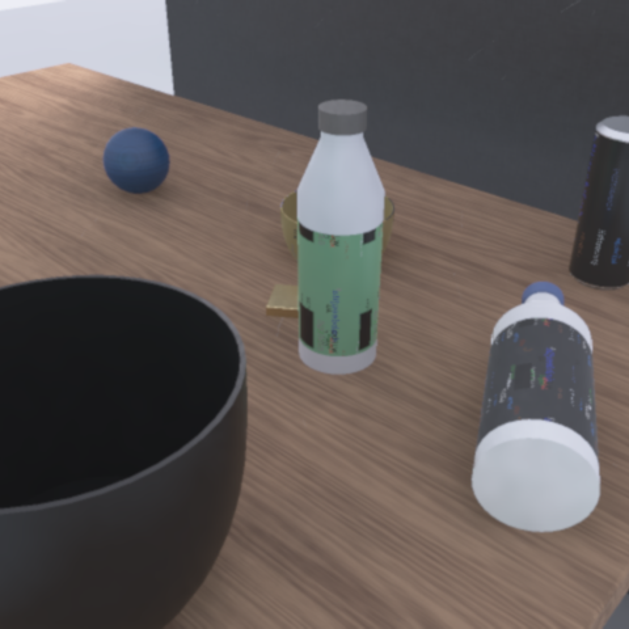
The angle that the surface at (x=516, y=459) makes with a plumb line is 0°.
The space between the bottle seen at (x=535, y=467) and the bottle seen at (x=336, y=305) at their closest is 80 mm.
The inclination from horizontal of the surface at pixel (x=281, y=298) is 0°.
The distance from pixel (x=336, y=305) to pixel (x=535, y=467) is 176 mm.
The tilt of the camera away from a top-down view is 58°.
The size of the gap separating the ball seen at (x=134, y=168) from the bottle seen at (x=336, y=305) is 294 mm.
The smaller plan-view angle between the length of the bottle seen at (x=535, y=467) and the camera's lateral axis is 75°.
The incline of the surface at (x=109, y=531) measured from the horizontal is 88°.
